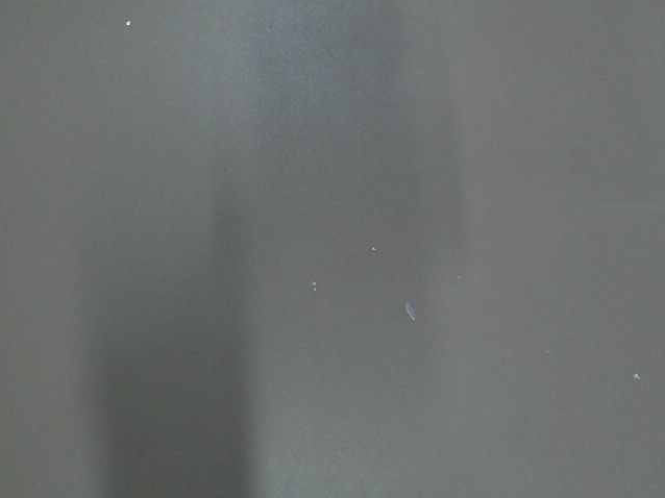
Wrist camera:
the depth at the surface at <610, 93>, in cm? Leave out the unit.
34.7
From the camera's point of view, is the surface at <364, 154> more than 70 centimeters away?
No.
The surface at <607, 308> — depth, in cm? Leave out the unit.
33.4
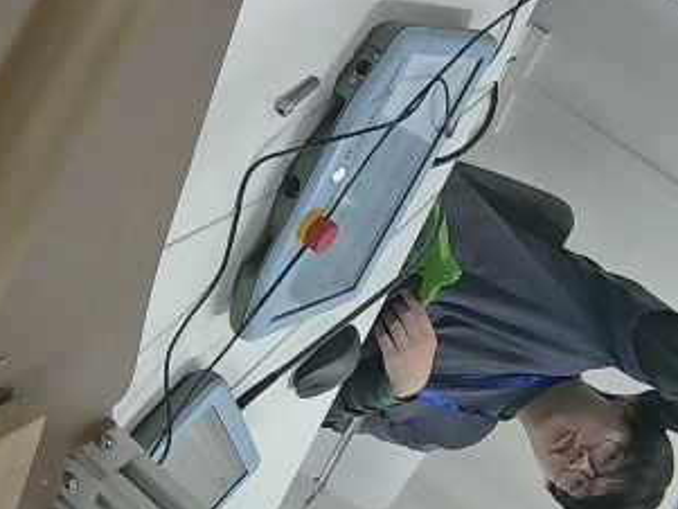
the depth at the surface at <417, 417>, in cm? Leave out the unit.
169.4
From the camera's point of view, is the surface at <593, 474> more than 100 centimeters away?
Yes.
The surface at <631, 179> — depth, in cm? Leave out the unit.
237.2
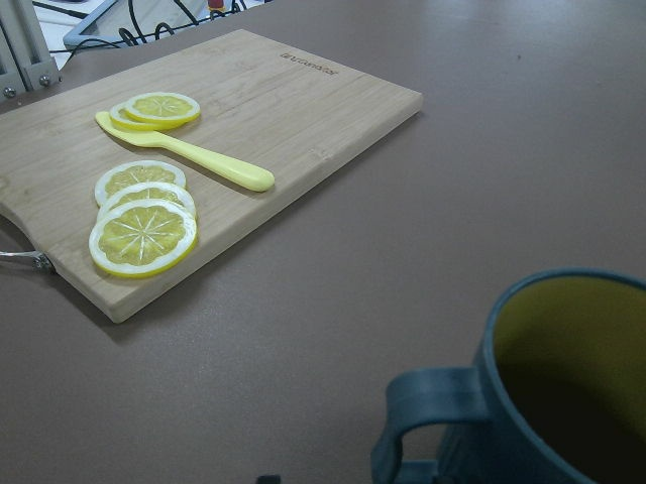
the depth at the surface at <344, 409>, in cm? Leave out the unit.
22.2
From the camera's point of view, is the surface at <247, 61> more than 35 centimeters away?
Yes.
The surface at <629, 422> — depth, in cm? Leave out the unit.
18.7
